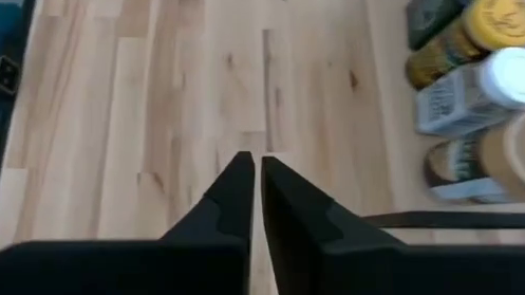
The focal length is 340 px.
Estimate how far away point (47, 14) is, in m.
0.54
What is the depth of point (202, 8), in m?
0.55
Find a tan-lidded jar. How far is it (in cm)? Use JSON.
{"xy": [494, 166], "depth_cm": 23.4}
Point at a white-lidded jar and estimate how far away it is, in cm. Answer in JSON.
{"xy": [475, 96], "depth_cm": 26.0}
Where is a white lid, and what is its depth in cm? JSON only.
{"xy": [516, 74], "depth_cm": 24.5}
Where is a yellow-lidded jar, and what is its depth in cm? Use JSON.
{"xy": [494, 26], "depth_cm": 25.5}
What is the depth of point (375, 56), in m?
0.37
